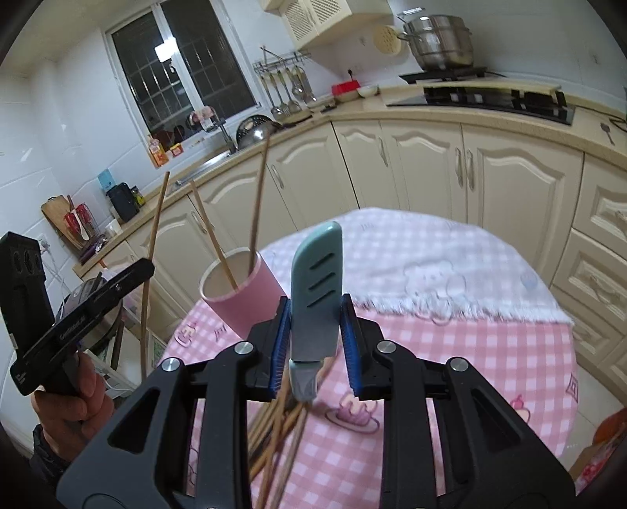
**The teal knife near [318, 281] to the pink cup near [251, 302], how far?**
14.7 cm

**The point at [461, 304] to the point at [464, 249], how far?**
9.3 cm

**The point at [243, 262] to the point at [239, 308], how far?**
6.5 cm

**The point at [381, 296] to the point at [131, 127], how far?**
181.4 cm

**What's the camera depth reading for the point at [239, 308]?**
22.6 cm

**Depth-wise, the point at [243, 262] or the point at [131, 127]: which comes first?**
the point at [243, 262]

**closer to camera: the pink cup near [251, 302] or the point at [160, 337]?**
the pink cup near [251, 302]

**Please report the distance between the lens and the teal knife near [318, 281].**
10.5 cm

